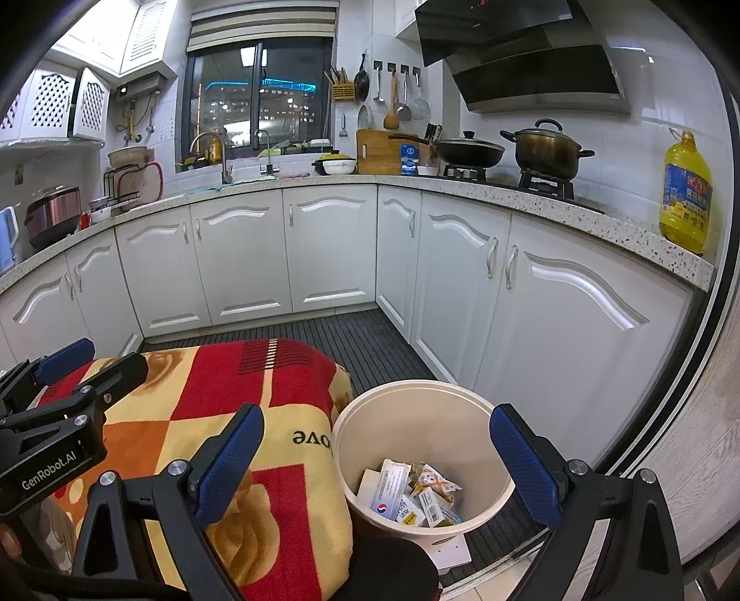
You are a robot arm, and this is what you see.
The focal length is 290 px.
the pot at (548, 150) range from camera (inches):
24
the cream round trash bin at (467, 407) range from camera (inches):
18
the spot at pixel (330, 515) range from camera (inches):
8
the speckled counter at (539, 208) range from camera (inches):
18
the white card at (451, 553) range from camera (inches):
16
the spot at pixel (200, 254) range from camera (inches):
47
